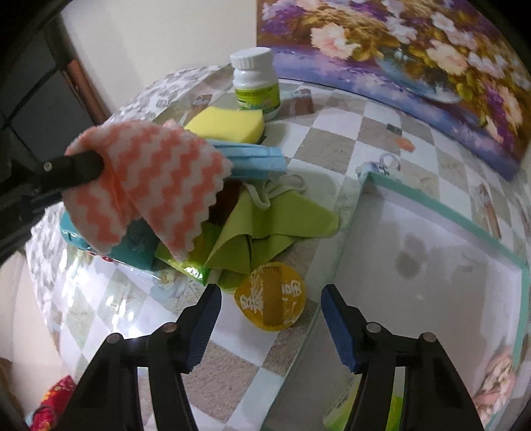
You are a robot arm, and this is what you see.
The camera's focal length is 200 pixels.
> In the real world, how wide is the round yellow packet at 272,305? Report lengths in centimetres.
roughly 5.1 centimetres
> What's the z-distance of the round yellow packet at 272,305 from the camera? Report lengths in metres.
Estimated at 0.142 metres.
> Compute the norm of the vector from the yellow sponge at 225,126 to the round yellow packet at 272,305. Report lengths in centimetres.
Best guess: 20.3 centimetres.
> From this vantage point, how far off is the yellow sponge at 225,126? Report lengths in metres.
Looks like 0.216 metres.
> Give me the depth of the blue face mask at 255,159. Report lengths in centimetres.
Approximately 14.7 centimetres.
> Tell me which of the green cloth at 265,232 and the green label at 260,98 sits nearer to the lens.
The green cloth sits closer.
